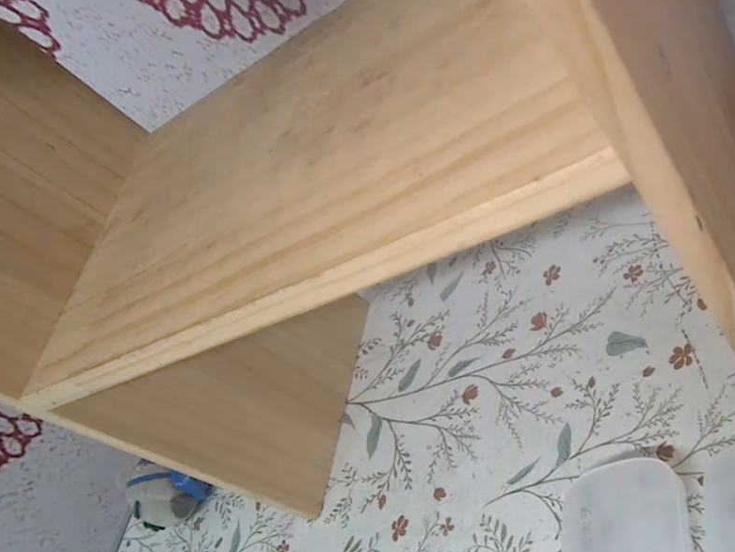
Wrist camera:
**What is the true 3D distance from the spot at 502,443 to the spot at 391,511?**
0.103 m

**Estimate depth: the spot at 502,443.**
0.433 m

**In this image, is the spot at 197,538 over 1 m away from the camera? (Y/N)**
N

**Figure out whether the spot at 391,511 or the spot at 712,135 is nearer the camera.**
the spot at 712,135

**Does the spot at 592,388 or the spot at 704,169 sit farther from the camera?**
the spot at 592,388

